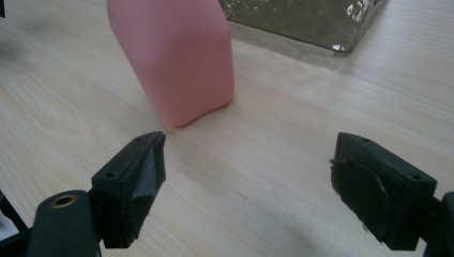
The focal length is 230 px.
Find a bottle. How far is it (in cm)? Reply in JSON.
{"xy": [177, 59], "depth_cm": 13.9}
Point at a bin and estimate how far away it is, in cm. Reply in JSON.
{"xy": [321, 20], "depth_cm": 20.7}
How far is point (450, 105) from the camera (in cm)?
17.6
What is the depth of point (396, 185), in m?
0.07
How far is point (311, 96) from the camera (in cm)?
19.3
